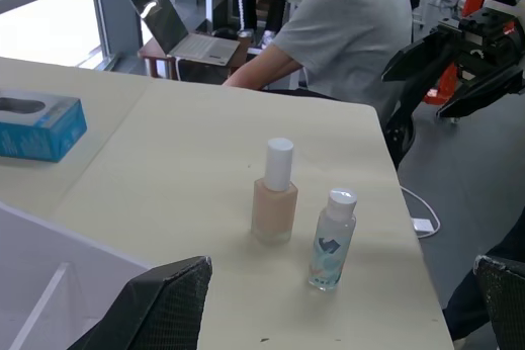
Q: Before I do anything, I need to know how wide the bottle at [336, 223] is. No need to be exact.
A: About 29 mm.
